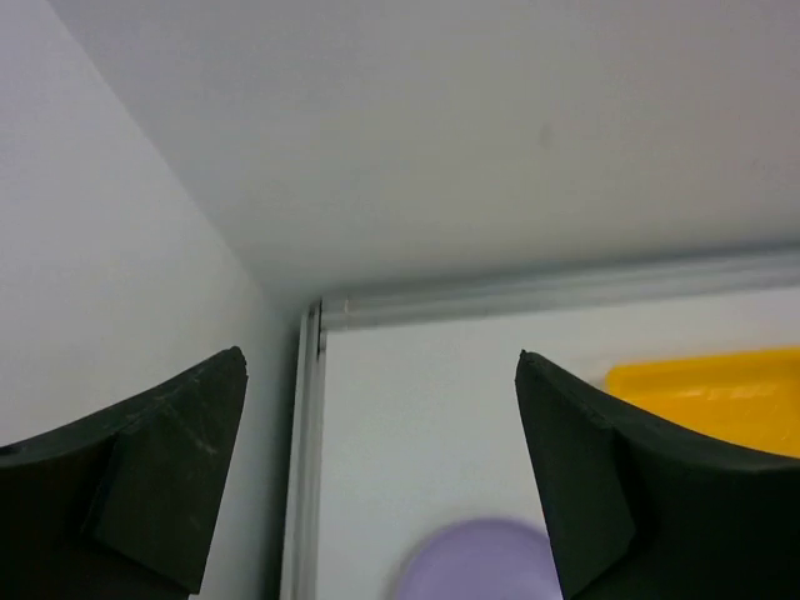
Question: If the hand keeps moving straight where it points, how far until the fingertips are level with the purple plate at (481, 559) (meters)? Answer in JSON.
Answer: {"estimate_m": 0.027}

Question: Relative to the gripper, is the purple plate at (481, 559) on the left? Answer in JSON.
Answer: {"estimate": false}

